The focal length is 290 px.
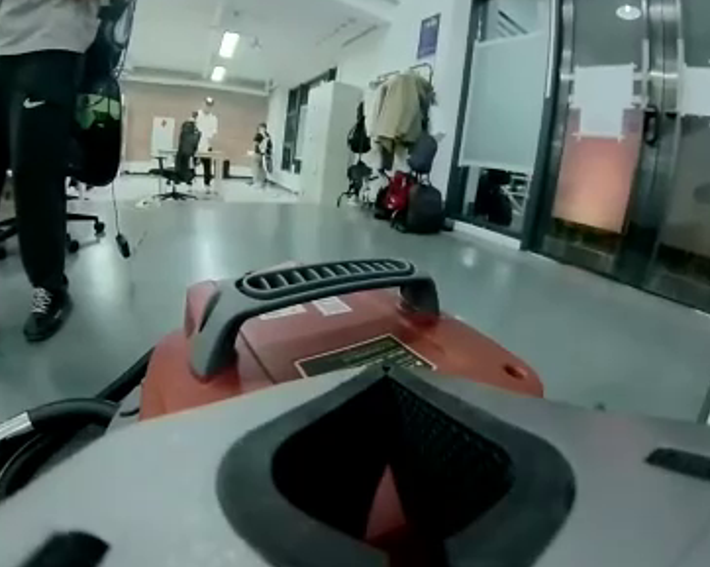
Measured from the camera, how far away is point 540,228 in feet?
6.808

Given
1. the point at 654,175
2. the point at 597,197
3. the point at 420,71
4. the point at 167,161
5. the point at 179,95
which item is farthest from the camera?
the point at 179,95

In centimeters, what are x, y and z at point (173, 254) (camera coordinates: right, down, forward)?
(-90.9, -11.8, 137.9)

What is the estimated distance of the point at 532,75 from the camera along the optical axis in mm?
1785

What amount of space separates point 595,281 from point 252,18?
17.155 ft

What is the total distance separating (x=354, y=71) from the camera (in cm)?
351.7

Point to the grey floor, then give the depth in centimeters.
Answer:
[148,252], 133.5 centimeters

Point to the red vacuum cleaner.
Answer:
(344, 348)

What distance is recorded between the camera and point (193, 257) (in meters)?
1.370

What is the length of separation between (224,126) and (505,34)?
18.654 ft

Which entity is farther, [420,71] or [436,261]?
[420,71]

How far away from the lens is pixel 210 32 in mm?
3490

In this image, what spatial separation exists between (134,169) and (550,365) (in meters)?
7.504

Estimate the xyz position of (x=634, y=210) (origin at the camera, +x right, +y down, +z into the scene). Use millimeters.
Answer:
(1848, -395, 1440)

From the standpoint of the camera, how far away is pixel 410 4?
7.593 feet

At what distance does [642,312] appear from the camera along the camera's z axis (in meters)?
1.204

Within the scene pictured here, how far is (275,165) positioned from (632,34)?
6140 millimetres

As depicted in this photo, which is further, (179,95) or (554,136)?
(179,95)

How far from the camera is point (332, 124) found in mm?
3320
